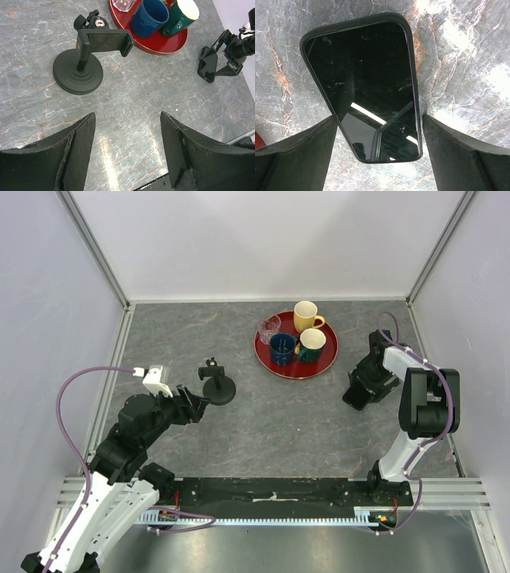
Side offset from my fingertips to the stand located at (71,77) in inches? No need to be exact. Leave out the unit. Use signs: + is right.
-5
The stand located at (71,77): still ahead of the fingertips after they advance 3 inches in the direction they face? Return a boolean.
True
